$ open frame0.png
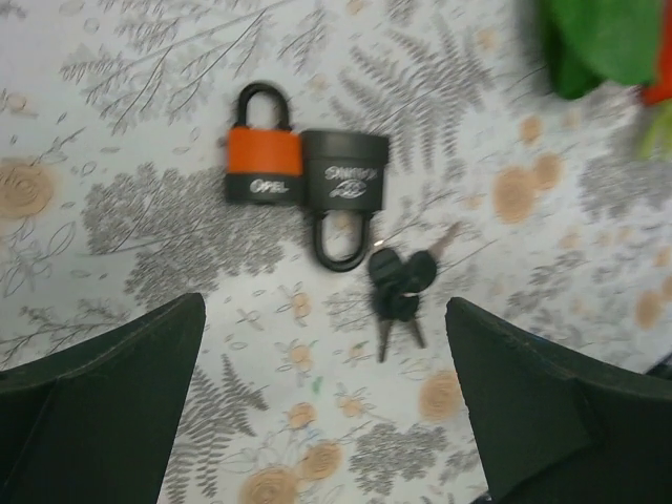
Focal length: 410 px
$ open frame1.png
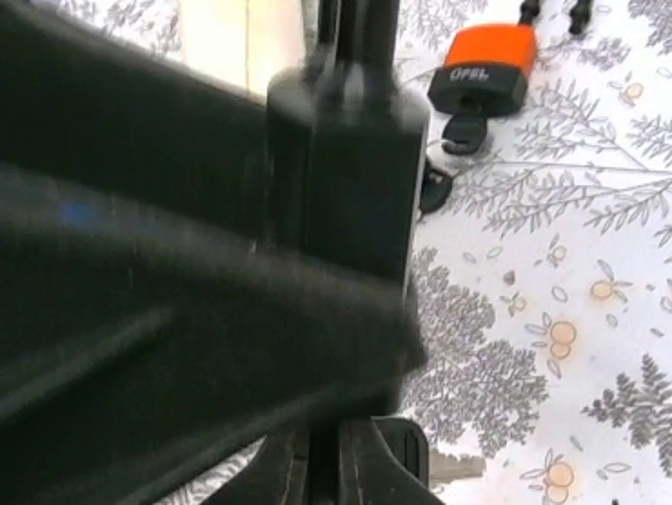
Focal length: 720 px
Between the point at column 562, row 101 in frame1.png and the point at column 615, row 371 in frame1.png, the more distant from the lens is the point at column 562, row 101 in frame1.png.
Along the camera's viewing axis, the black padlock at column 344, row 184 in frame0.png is 25 centimeters out.
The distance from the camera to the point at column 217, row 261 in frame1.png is 9 centimeters.
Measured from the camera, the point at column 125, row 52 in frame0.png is 22 centimeters away.
